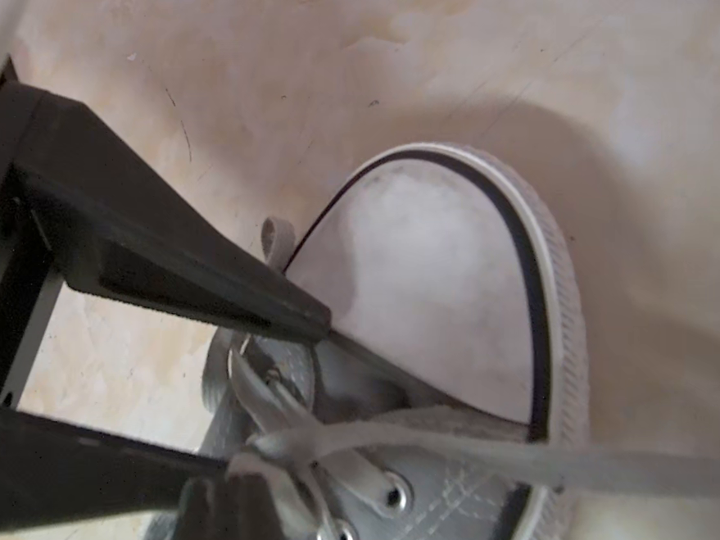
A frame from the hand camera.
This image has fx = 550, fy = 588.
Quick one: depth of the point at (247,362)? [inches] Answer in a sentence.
Along the camera's viewing axis, the point at (247,362) is 6.2 in out.
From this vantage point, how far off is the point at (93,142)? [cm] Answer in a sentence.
Measured from the camera, the point at (93,142) is 11.0 cm away.
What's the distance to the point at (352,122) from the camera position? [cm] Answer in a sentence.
From the viewpoint of this photo, the point at (352,122) is 20.7 cm away.
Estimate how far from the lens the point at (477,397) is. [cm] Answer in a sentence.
The z-distance from the camera to the point at (477,397) is 13.7 cm.
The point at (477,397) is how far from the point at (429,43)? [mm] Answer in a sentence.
In the real scene, the point at (429,43) and the point at (477,397) are separated by 119 mm, point to point.
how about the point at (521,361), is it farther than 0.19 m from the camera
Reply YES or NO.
NO
